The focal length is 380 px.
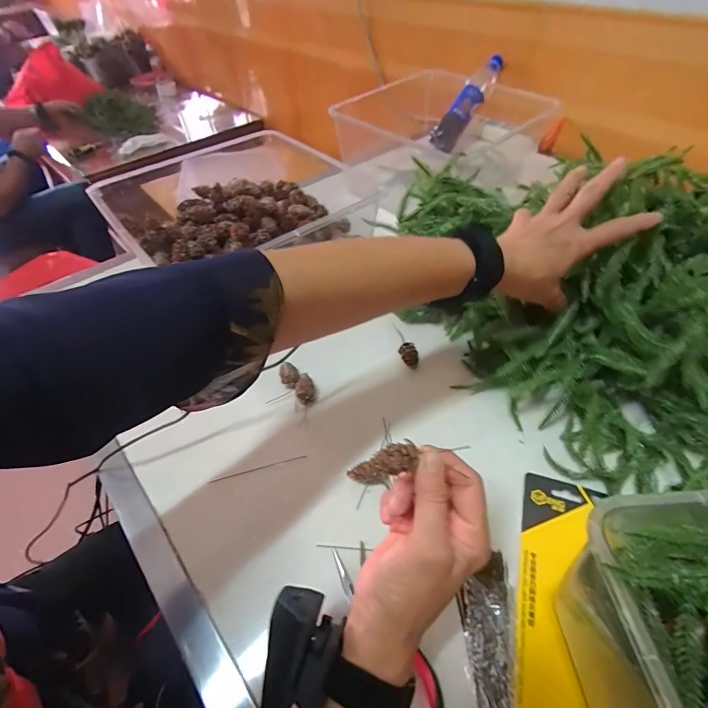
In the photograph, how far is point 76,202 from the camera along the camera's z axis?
1.320 metres

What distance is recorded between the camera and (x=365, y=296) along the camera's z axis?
0.270 metres

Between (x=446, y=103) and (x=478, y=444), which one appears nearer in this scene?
(x=478, y=444)

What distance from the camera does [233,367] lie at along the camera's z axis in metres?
0.242

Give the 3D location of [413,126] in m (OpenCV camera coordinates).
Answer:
(0.142, -0.539, 0.894)

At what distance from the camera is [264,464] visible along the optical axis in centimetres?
39.7

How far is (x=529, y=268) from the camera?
0.329m

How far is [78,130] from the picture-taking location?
1558 mm

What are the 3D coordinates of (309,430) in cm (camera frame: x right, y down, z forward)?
(-5.0, 8.5, 41.9)

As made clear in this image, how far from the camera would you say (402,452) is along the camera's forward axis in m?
0.249

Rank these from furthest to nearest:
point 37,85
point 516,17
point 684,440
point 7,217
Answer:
point 37,85 > point 7,217 > point 516,17 > point 684,440

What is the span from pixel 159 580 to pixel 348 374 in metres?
0.276

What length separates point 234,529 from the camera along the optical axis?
14.16 inches

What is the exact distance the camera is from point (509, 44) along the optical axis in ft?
2.826

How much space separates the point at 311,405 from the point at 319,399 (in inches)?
0.49

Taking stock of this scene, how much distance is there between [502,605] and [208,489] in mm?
284

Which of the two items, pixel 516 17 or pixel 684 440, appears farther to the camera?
pixel 516 17

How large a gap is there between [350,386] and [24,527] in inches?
20.69

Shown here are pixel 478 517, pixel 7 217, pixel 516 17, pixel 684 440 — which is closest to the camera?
pixel 478 517

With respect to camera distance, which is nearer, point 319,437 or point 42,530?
point 319,437

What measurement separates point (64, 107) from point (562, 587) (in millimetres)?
2080

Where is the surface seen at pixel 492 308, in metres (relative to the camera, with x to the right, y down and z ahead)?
(0.170, -0.056, 0.463)
